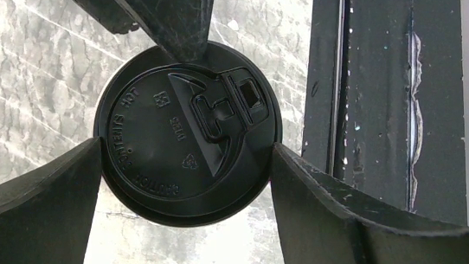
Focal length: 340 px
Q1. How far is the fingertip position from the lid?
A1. 0.3 in.

